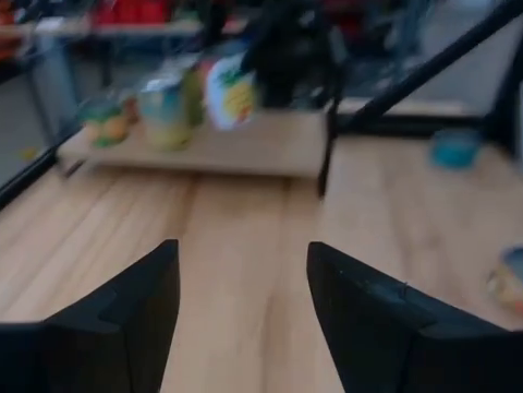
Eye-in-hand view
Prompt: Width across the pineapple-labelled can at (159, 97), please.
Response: 0.064 metres

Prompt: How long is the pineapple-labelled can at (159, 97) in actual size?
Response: 0.104 metres

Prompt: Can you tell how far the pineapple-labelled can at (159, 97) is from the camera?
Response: 0.465 metres

